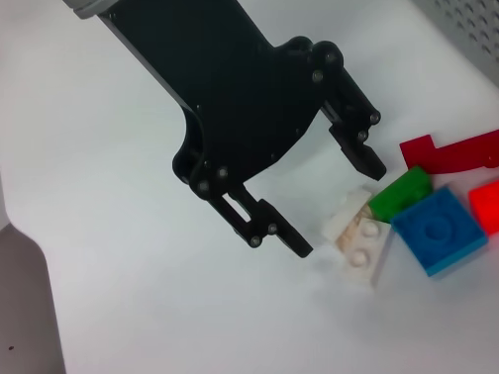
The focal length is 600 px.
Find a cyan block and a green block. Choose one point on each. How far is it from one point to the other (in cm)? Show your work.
Cyan block: at (441, 233), depth ≈ 27.8 cm
Green block: at (412, 186), depth ≈ 29.5 cm
Gap across the image ≈ 2.2 cm
Depth gap = 29.5 − 27.8 = 1.7 cm
Distance = √(gap across the image² + depth gap²) = √(2.2² + 1.7²) = 2.8 cm
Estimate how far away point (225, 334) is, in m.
0.309
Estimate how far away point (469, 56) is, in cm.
31.4
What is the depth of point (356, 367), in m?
0.274
